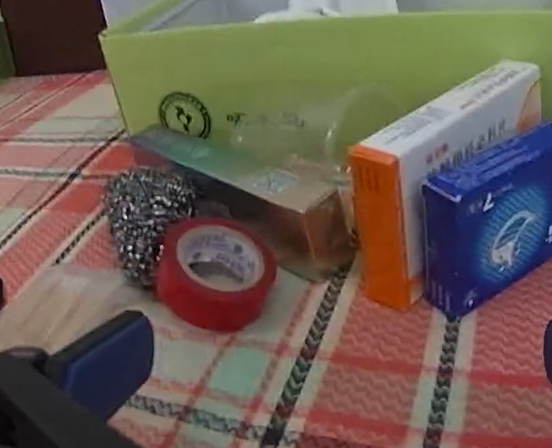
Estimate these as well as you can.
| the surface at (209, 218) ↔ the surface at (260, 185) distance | 0.03 metres. |
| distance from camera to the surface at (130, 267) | 0.26 metres. |
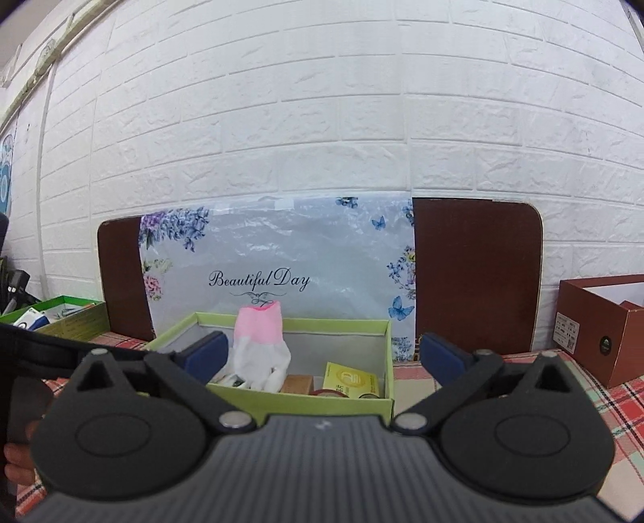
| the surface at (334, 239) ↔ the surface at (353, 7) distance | 0.42 metres. |
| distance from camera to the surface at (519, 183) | 0.38 metres. |
